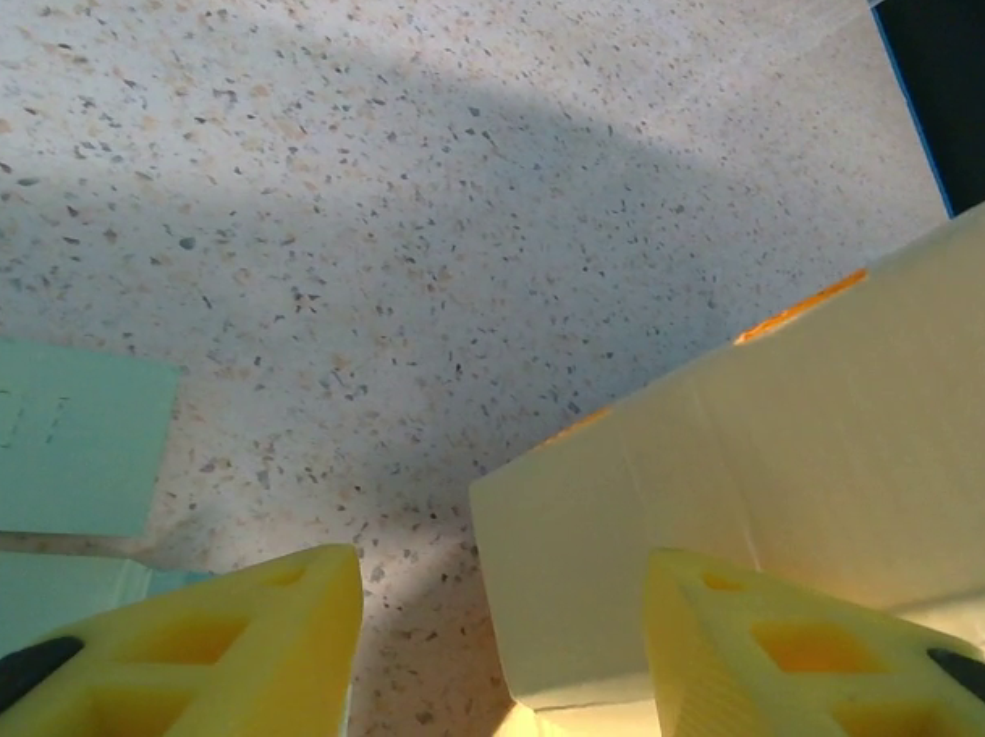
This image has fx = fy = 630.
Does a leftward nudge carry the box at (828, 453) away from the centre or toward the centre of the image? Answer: toward the centre
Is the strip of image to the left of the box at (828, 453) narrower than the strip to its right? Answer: no
